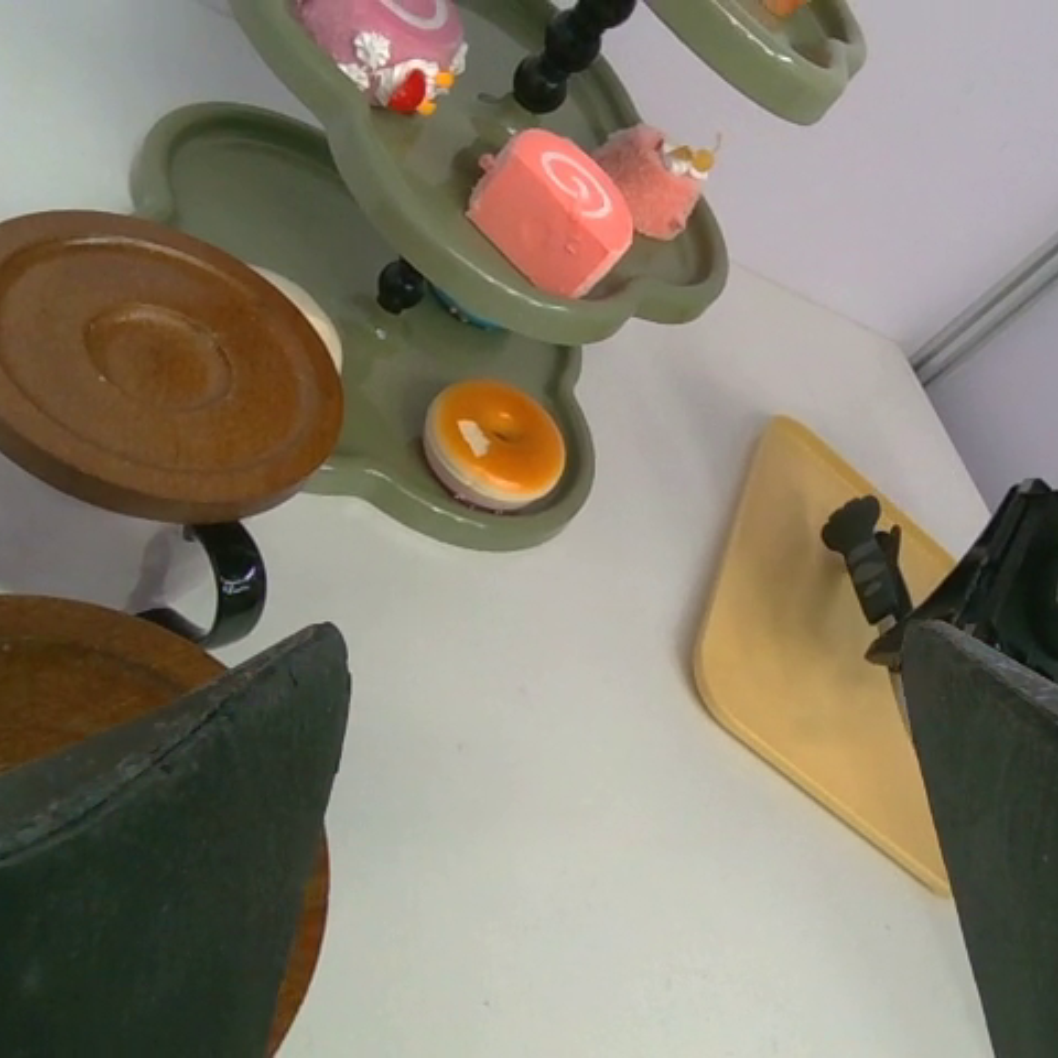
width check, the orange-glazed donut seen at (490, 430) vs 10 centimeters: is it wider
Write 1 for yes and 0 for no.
0
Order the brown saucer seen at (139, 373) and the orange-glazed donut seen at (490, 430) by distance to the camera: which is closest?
The brown saucer is closer.
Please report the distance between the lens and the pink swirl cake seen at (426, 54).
Depth: 34.5 centimeters.
